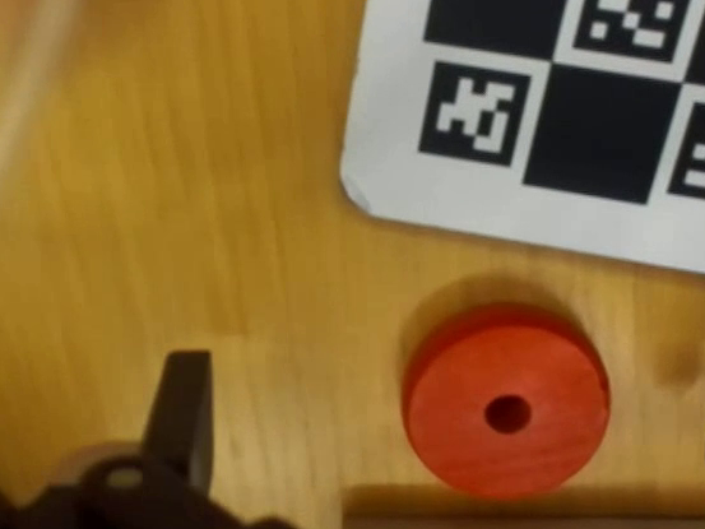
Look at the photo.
<question>Depth estimate for the point at 123,87, please.
A: 7.7 centimetres
B: 5.4 centimetres
C: 15.5 centimetres
D: 10.9 centimetres</question>
<answer>C</answer>
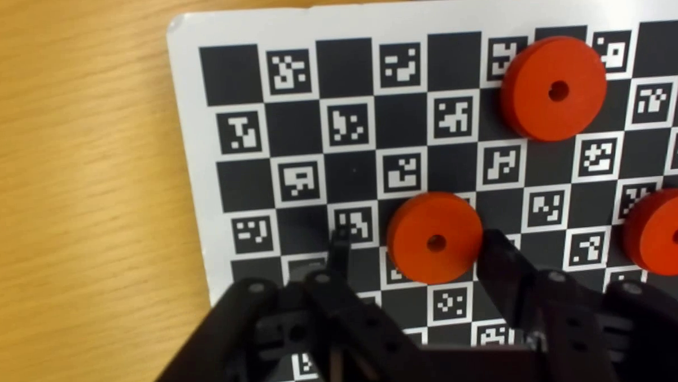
<question>Depth estimate for the point at 209,156, please.
A: 15.3 centimetres
B: 25.2 centimetres</question>
<answer>A</answer>
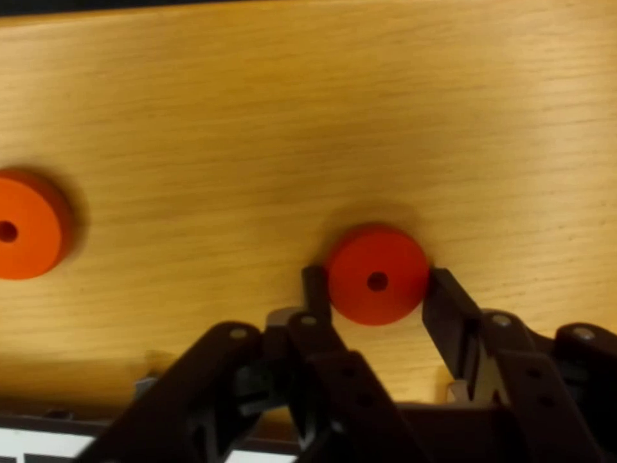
<question>Depth estimate for the point at 132,275, please.
A: 16.8 centimetres
B: 7.6 centimetres</question>
<answer>A</answer>
